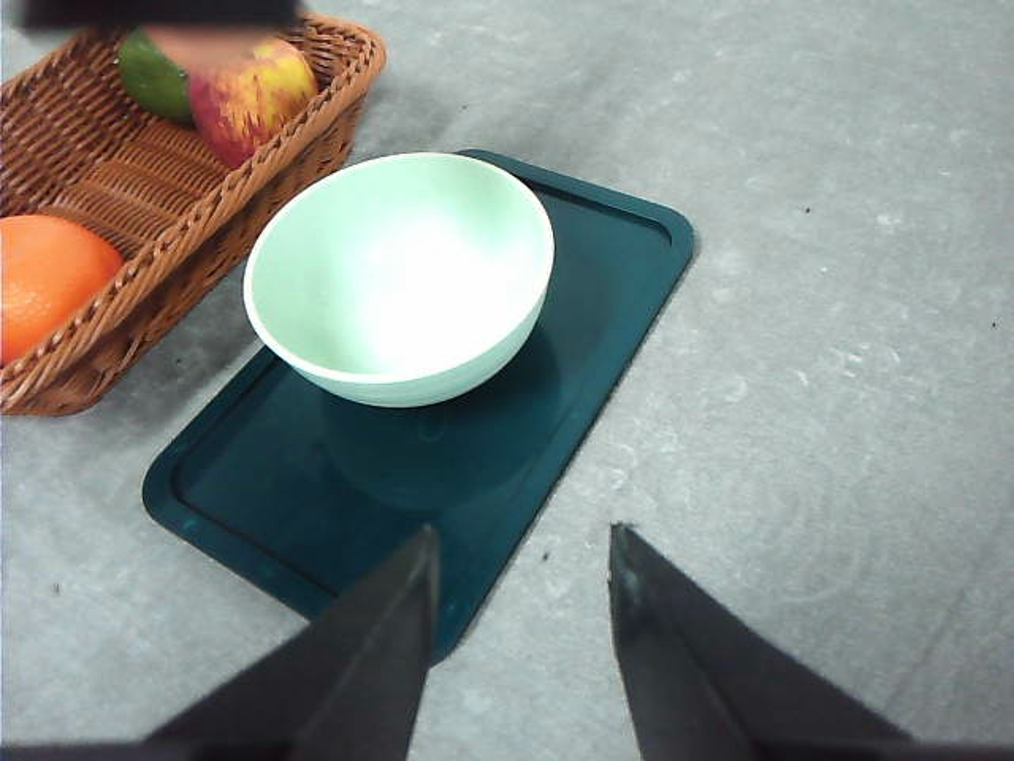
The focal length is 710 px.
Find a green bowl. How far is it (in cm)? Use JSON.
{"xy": [396, 281], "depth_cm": 35.5}
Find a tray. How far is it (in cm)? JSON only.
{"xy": [297, 484], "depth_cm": 31.3}
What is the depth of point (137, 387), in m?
0.354
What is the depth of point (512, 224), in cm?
33.1
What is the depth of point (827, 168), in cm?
40.3
